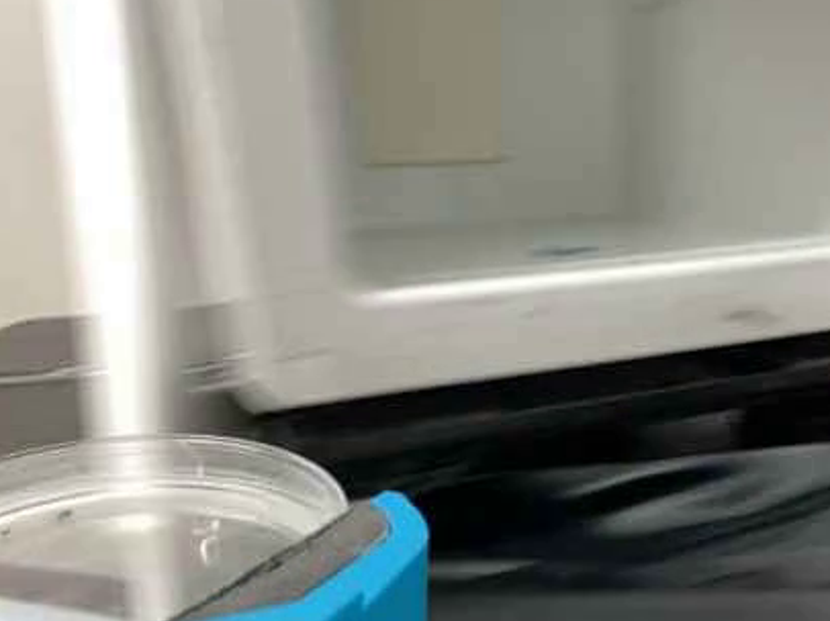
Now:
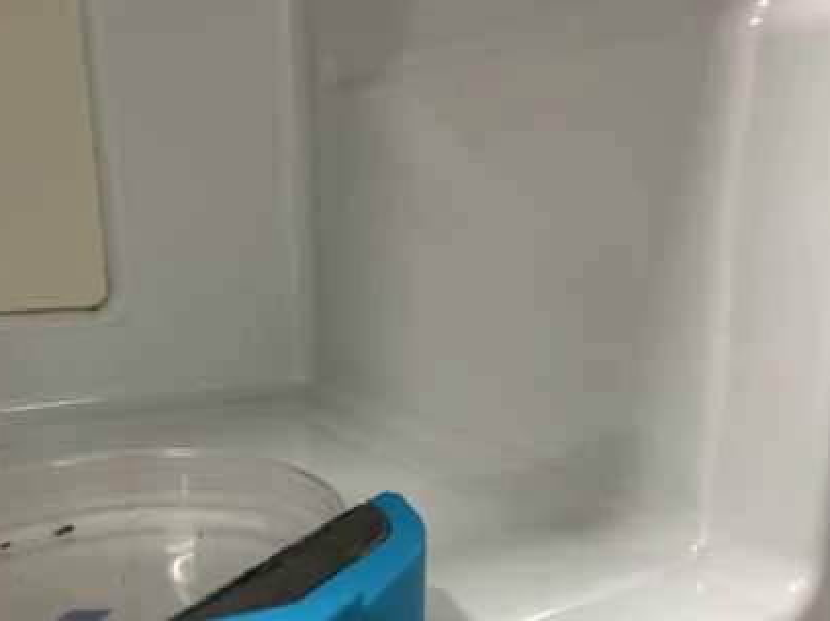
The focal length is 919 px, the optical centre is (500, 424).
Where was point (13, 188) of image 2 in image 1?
[463, 160]
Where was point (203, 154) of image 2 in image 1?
[564, 142]
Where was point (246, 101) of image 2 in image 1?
[591, 110]
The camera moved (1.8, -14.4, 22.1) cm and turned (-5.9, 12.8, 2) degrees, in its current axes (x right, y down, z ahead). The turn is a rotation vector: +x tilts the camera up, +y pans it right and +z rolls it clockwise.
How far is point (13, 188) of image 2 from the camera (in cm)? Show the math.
Match in image 1: (463, 160)
Lens distortion: small
With the camera's turn undone = (463, 160) rotated by (5.9, -12.8, -2) degrees = (235, 47)
Disparity in x = 235 - 13 = 222 px
Pixels from centre = 235 - 500 = -265 px
Depth = (focal length · move right - pixels from centre · move ahead) / disparity = (919 · 1.8 - (-265) · 22.1) / 222 = (1654.2 - (-5856.5)) / 222 = 7510.7 / 222 = 33.8 cm
